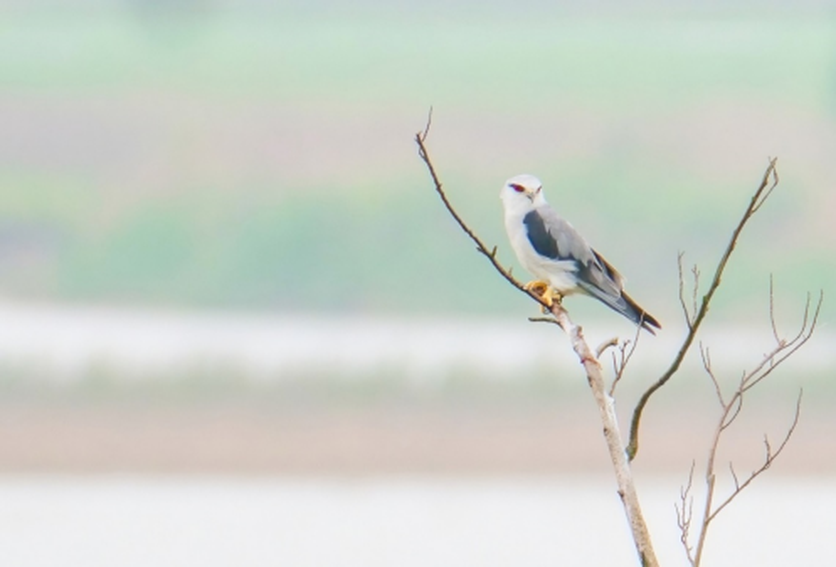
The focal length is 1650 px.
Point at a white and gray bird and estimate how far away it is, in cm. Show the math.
Position in the image: (560, 253)
Opposite edges: (500, 194), (655, 333)
Size in pixels = √((655 - 500)² + (333 - 194)²) = 208 px
Actual size ≈ 32.9 cm
Depth = focal length × actual size / size in pixels = 1650 × 32.9 / 208 = 261.0 cm
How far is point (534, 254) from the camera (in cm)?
261.2
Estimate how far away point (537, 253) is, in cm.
260.6
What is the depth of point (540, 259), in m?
2.605
